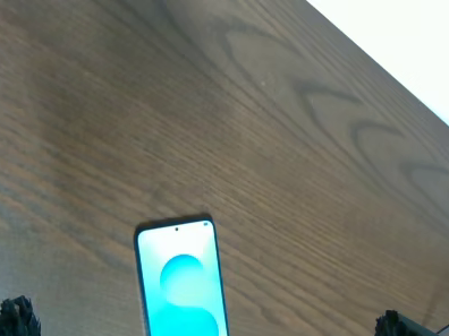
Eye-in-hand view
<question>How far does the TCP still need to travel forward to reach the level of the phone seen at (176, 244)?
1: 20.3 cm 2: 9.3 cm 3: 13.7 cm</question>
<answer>1</answer>
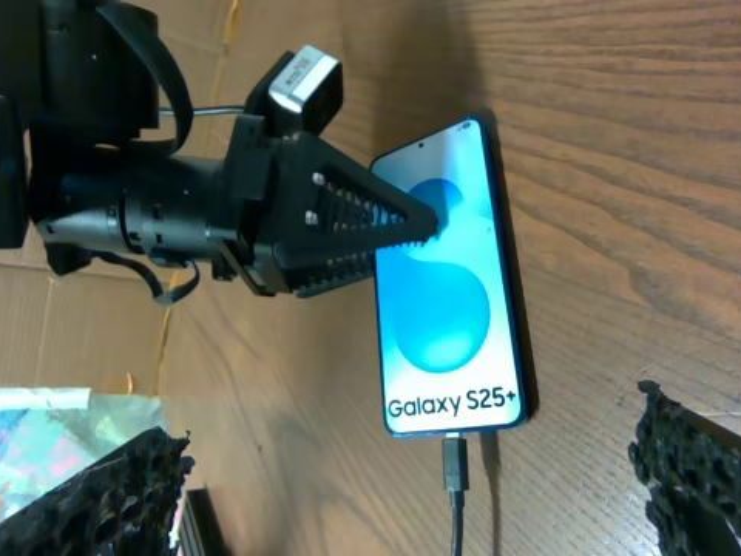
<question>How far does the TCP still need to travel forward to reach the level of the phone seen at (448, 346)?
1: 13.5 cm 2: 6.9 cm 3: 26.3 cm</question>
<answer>1</answer>
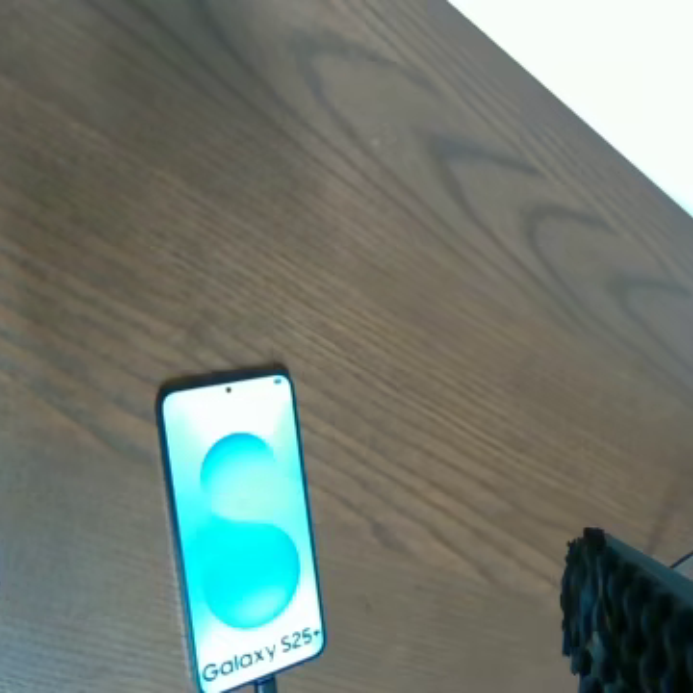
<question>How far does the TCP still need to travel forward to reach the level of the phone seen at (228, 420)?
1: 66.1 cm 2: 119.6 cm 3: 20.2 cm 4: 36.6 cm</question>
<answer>3</answer>
